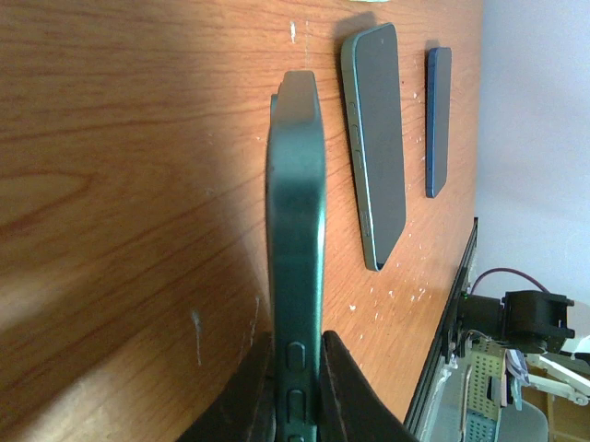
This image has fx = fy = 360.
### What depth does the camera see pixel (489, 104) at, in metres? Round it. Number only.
0.73

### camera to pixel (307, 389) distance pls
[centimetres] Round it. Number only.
7

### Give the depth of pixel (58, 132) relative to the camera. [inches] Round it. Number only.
3

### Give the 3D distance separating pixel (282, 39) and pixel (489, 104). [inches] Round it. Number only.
29

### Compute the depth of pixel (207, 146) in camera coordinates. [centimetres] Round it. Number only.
11

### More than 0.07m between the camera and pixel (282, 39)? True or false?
true

